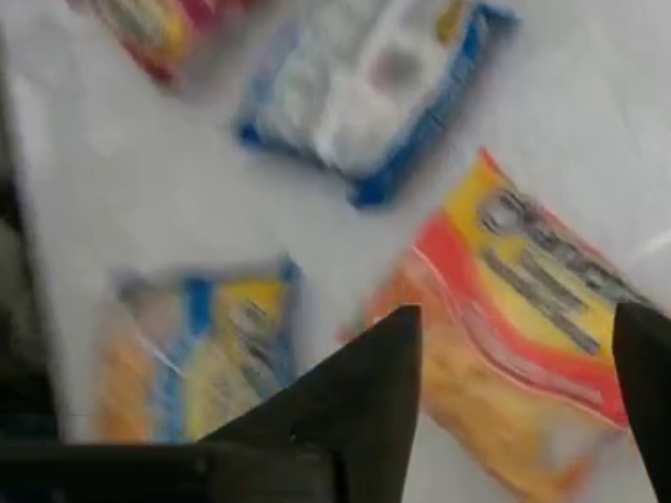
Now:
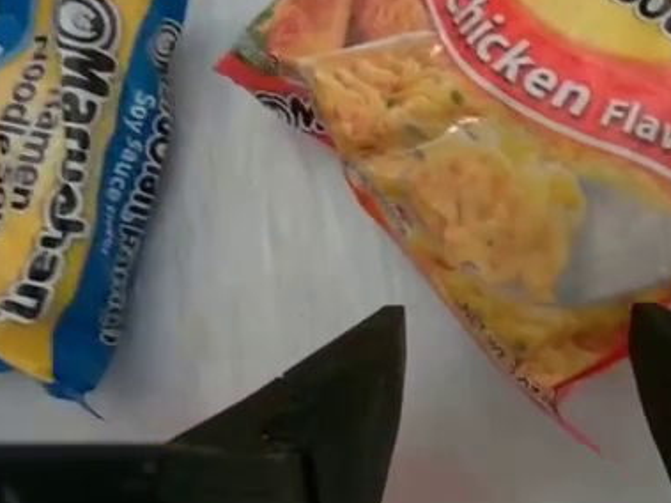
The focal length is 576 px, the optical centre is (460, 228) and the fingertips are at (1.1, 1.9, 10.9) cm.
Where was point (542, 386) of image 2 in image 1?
out of view
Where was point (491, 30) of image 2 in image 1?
[488, 333]
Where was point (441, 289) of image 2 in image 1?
[480, 463]
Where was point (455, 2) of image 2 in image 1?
[469, 315]
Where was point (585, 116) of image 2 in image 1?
[538, 381]
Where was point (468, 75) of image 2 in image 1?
[479, 358]
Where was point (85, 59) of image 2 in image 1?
[252, 341]
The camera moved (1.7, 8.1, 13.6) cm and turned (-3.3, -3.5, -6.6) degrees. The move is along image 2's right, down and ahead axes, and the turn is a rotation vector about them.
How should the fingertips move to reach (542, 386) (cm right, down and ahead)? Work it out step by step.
Same point in image 1: out of view, so can't triangulate
Depth ~ 12.2 cm
Right of the camera = (x - centre x) * depth / focal length = (542 - 460) * 12.2 / 576 = 1.7 cm
Down from the camera = (y - centre y) * depth / focal length = (386 - 228) * 12.2 / 576 = 3.3 cm
Offset = (right, down, depth) - fingertips = (1.7, 3.3, 12.2) - (1.1, 1.9, 10.9) = (0.6, 1.4, 1.3) cm
Between the fingers? no
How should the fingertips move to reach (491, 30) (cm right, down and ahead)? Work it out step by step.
Same point in image 1: (488, 333)
Lens distortion: small
Corrected for the turn = (488, 333) rotated by (3.3, 3.5, 6.6) degrees = (513, 304)
Disparity in y = 304 - 30 = 274 px
Pixels from centre = 304 - 228 = 76 px
Depth = (focal length * move down - pixels from centre * move ahead) / disparity = (576 * 8.1 - 76 * 13.6) / 274 = (4665.6 - 1033.6) / 274 = 3632 / 274 = 13.3 cm
Right of the camera = (x - centre x) * depth / focal length = (491 - 460) * 13.3 / 576 = 0.7 cm
Down from the camera = (y - centre y) * depth / focal length = (30 - 228) * 13.3 / 576 = -4.6 cm
Offset = (right, down, depth) - fingertips = (0.7, -4.6, 13.3) - (1.1, 1.9, 10.9) = (-0.4, -6.5, 2.4) cm
Between the fingers? no
